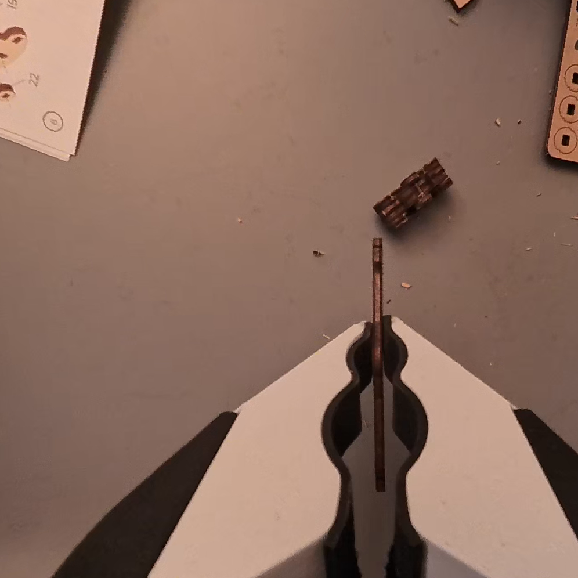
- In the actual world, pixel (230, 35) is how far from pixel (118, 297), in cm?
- Approximately 10.6 cm.
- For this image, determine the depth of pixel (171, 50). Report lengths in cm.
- Roughly 20.0 cm.
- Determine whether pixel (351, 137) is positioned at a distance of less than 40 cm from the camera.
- Yep.
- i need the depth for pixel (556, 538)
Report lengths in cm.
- Roughly 5.8 cm from the viewpoint.
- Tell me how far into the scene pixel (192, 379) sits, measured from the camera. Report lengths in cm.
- Pixel (192, 379) sits about 19.4 cm away.
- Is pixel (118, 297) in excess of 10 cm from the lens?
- Yep.
